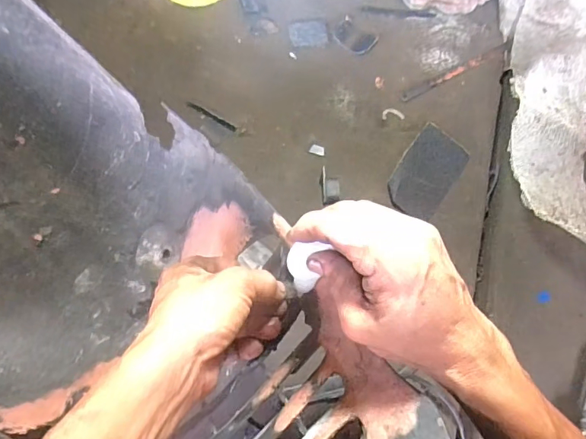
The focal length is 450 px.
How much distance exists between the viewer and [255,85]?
59.4 centimetres

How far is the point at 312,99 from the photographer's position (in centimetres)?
59.2

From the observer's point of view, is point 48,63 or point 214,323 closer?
point 214,323

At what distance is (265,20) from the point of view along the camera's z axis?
619 mm

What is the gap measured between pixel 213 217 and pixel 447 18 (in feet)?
1.487

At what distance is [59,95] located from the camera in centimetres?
53.8

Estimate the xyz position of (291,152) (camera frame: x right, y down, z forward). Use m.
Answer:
(-0.001, -0.084, 0.573)

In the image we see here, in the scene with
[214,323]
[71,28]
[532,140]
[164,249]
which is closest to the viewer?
[214,323]

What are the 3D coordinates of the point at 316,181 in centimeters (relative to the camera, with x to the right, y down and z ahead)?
(3.0, -4.7, 56.1)

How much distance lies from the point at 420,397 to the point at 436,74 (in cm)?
47.1

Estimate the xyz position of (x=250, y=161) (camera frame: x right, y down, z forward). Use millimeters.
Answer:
(-54, -72, 568)

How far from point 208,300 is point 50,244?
32.8cm

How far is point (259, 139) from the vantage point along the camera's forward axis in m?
0.575

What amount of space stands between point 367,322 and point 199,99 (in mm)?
425

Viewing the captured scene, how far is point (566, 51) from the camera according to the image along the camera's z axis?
0.592 metres

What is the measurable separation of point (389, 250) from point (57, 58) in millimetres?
475

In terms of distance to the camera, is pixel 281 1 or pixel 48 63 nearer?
pixel 48 63

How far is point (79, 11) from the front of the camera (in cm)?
61.4

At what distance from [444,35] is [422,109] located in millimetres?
123

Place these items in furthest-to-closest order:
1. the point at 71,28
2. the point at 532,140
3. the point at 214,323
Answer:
the point at 71,28 > the point at 532,140 > the point at 214,323

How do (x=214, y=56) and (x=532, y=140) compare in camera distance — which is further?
(x=214, y=56)

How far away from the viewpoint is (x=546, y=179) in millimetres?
532

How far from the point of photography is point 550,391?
0.489 meters
